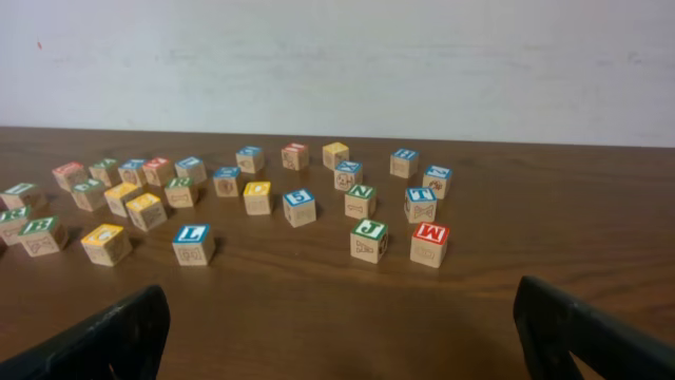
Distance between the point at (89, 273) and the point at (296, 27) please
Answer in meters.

0.446

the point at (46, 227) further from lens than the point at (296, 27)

No.

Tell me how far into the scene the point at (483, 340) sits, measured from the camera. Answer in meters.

0.269

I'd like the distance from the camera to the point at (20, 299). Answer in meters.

0.324

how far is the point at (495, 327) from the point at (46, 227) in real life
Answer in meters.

0.460

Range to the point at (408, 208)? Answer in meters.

0.403

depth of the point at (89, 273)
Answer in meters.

0.350

